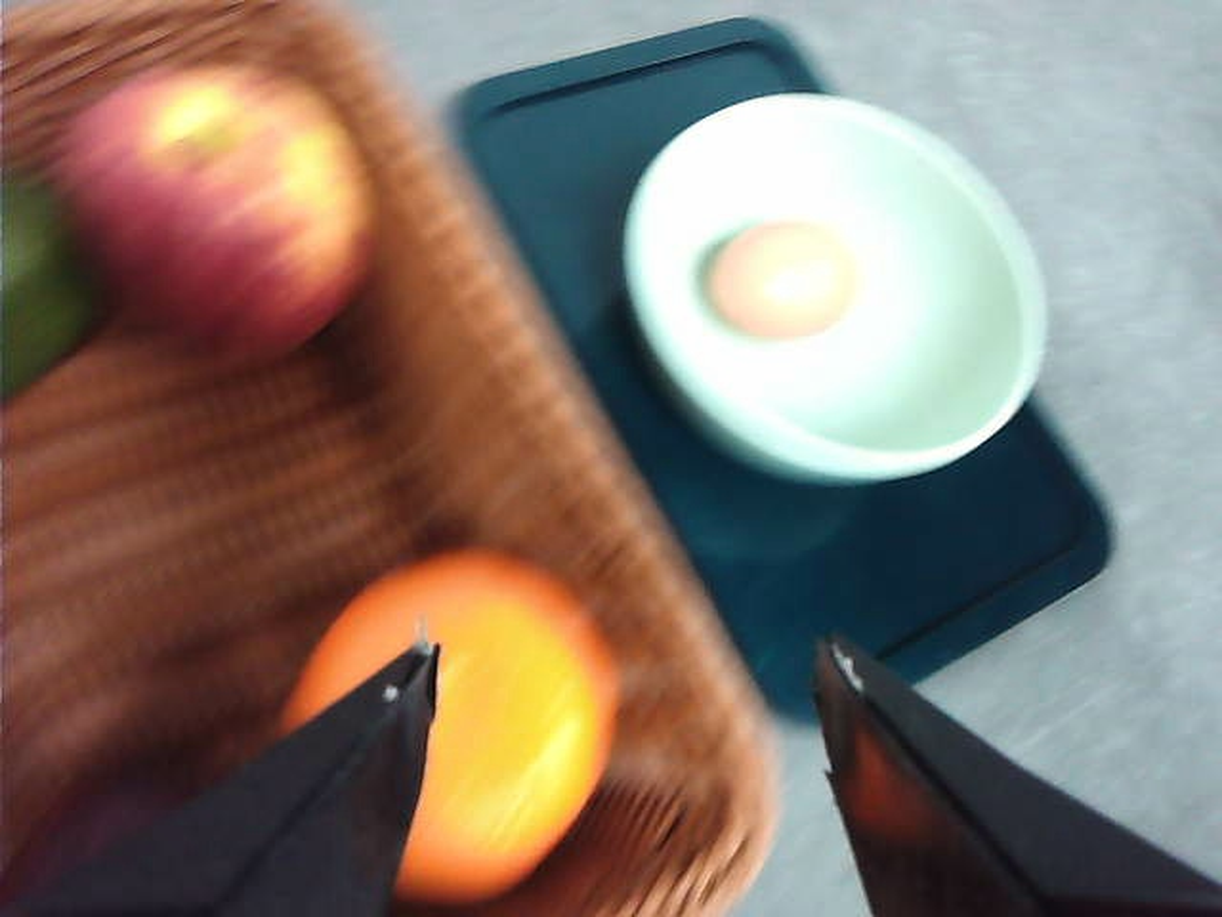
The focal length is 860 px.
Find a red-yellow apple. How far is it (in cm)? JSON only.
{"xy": [214, 182], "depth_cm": 21.6}
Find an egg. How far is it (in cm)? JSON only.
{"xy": [783, 277], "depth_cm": 33.1}
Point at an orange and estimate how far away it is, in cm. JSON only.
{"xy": [520, 740], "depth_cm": 19.8}
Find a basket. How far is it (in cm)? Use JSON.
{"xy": [201, 507], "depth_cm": 25.5}
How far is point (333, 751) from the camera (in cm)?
9.4
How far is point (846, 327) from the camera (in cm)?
34.3
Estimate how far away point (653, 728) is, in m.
0.23
